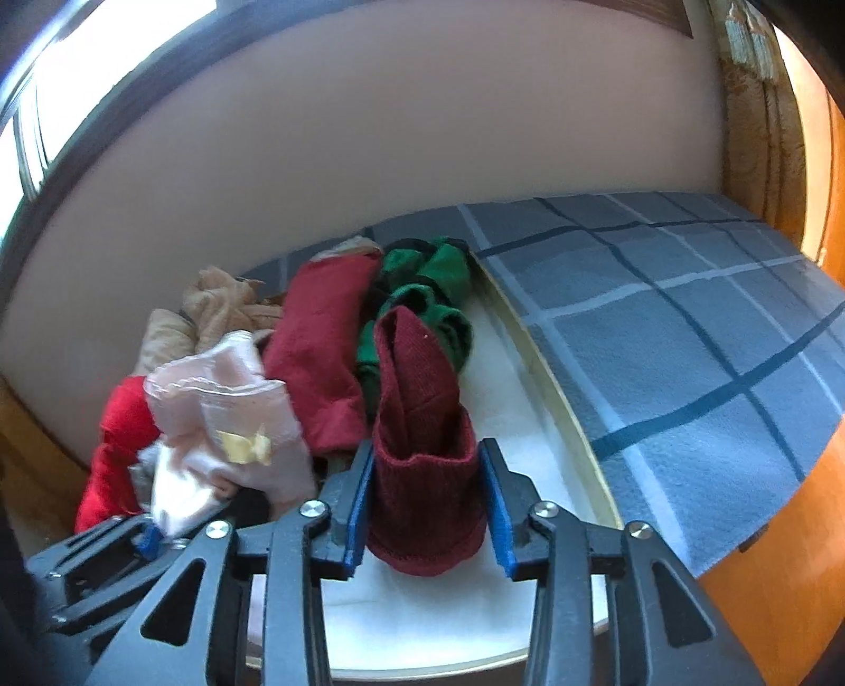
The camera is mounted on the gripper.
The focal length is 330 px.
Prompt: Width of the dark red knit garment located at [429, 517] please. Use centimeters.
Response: In reality, the dark red knit garment located at [429, 517] is 3.0 cm wide.

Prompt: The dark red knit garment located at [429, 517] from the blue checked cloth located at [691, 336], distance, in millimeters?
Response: The straight-line distance between the dark red knit garment located at [429, 517] and the blue checked cloth located at [691, 336] is 185 mm.

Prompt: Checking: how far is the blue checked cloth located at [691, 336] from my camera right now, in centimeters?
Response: In this image, the depth of the blue checked cloth located at [691, 336] is roughly 15.0 cm.

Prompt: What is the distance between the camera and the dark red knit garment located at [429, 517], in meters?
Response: The dark red knit garment located at [429, 517] is at a depth of 0.089 m.

